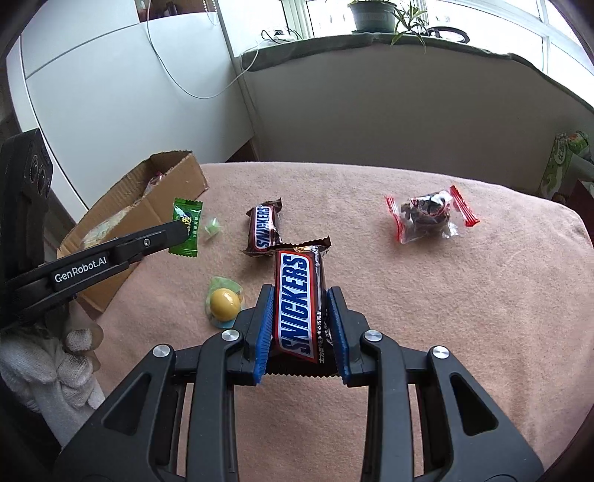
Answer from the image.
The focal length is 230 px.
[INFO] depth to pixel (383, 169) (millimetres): 272
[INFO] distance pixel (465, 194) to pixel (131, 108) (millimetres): 628
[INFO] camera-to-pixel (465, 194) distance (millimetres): 213
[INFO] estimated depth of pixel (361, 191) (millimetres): 250
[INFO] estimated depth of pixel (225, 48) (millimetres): 542
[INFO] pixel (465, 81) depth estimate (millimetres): 387
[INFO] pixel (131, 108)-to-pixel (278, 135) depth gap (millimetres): 424
